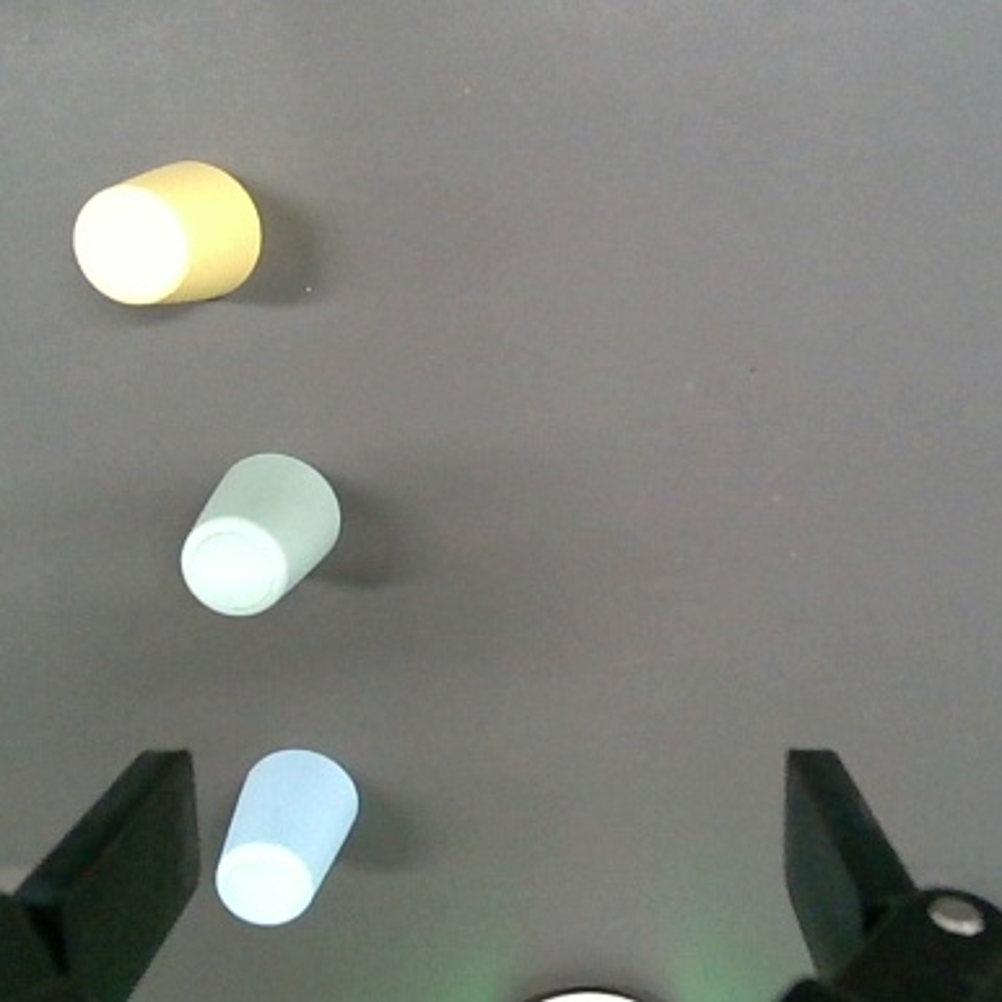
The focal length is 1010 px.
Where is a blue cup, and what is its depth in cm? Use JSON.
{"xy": [286, 837], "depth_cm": 57.9}
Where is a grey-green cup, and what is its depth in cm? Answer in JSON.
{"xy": [258, 533], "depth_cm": 49.7}
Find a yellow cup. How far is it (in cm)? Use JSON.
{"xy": [167, 234], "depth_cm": 47.1}
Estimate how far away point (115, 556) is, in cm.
61.2
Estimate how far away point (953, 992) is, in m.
0.09
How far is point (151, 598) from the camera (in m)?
0.62
